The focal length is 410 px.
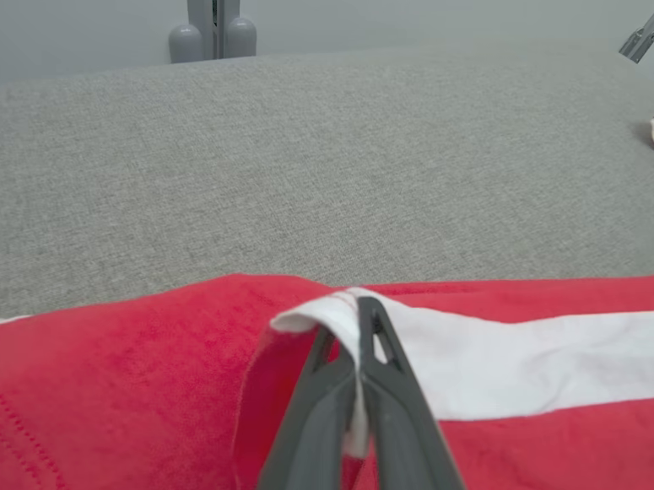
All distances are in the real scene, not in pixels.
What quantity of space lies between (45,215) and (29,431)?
0.313 ft

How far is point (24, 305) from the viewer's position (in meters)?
0.153

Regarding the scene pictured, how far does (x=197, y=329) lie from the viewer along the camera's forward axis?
0.145 m

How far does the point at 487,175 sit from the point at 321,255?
12.1 cm

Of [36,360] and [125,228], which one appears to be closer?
[36,360]

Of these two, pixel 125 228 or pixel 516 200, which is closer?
pixel 125 228

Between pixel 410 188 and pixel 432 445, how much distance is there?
177 millimetres

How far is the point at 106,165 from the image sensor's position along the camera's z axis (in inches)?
7.97

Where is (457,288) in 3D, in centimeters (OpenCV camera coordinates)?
(5.8, 1.9, 17.8)

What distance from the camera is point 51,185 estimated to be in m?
0.191

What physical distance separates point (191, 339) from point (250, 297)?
2.6 cm

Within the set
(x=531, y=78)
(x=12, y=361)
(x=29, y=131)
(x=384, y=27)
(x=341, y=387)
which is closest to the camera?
(x=341, y=387)

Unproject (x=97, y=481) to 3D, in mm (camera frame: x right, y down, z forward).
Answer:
(-64, 65, 113)

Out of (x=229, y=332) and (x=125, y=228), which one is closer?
(x=229, y=332)

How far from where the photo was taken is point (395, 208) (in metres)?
0.211

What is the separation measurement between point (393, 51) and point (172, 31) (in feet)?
1.033

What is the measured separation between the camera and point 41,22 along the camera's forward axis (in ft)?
1.487

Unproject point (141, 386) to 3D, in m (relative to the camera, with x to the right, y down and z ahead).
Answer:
(-0.057, 0.044, 0.130)

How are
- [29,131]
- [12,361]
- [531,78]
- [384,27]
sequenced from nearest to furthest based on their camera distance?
[12,361], [29,131], [531,78], [384,27]

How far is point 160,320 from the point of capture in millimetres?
145

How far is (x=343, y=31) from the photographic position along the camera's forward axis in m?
0.627

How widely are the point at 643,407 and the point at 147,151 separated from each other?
0.244 meters

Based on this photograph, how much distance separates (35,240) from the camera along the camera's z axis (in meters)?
0.171
